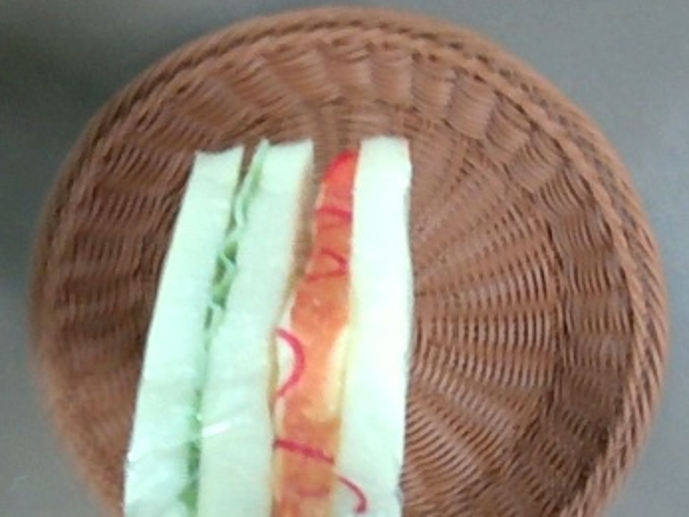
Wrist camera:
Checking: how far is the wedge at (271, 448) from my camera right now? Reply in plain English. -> That's 12.1 cm.
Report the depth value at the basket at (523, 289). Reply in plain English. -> 37.5 cm from the camera.
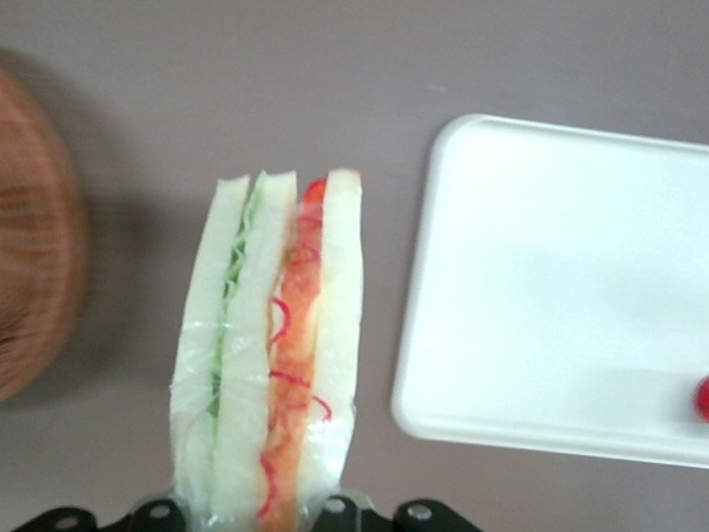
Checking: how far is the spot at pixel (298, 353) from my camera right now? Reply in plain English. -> That's 12.4 cm.
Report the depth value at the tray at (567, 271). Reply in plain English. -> 42.1 cm from the camera.
